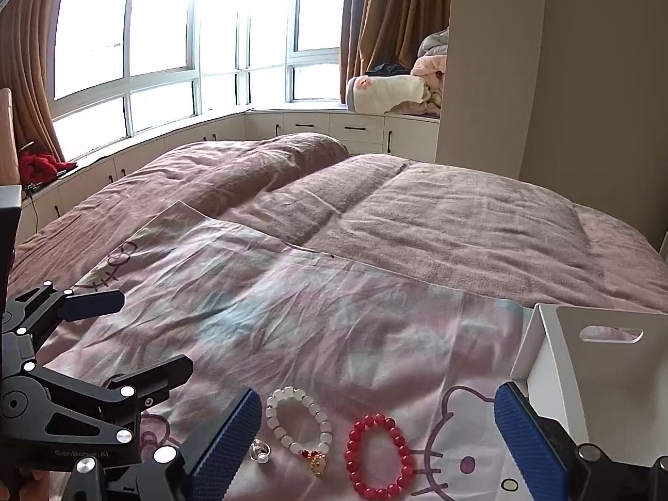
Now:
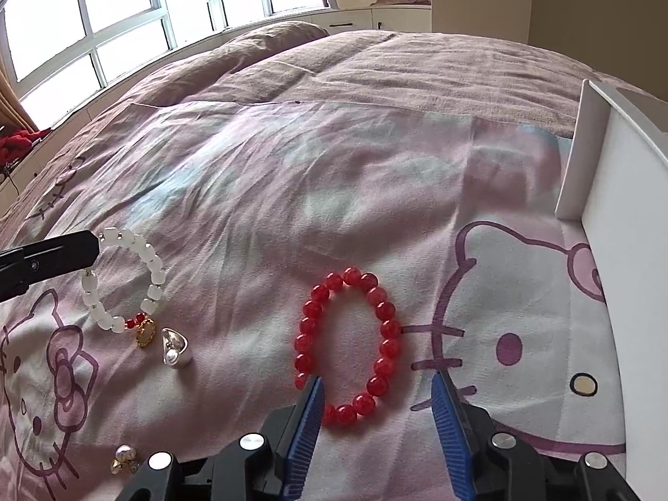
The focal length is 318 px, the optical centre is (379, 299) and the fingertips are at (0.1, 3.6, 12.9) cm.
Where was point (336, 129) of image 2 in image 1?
[365, 297]
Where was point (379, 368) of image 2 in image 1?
[395, 472]
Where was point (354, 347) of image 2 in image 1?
[380, 459]
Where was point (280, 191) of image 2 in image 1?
[329, 350]
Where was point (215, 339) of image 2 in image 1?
[288, 447]
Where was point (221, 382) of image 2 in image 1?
[294, 474]
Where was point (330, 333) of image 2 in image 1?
[365, 450]
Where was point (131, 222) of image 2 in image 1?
[204, 341]
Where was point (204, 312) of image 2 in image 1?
[278, 428]
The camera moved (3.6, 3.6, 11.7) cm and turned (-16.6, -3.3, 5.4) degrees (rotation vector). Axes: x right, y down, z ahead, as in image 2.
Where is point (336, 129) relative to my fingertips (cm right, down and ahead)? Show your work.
Match in image 1: (365, 297)
Lens distortion: too large to triangulate
Depth by eye ≈ 24.3 cm
Right of the camera ≈ -3.7 cm
Down from the camera ≈ -14.5 cm
Offset = (right, down, depth) - fingertips = (-3.7, -14.5, 24.3) - (0.1, 3.6, 12.9) = (-3.8, -18.1, 11.4) cm
Between the fingers? no
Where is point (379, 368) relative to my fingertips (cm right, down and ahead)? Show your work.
Match in image 1: (395, 472)
Lens distortion: too large to triangulate
Depth by eye ≈ 14.1 cm
Right of the camera = (x - centre x) × depth / focal length = (379 - 379) × 14.1 / 318 = 0.0 cm
Down from the camera = (y - centre y) × depth / focal length = (368 - 299) × 14.1 / 318 = 3.1 cm
Offset = (right, down, depth) - fingertips = (0.0, 3.1, 14.1) - (0.1, 3.6, 12.9) = (-0.1, -0.5, 1.2) cm
Between the fingers? maybe
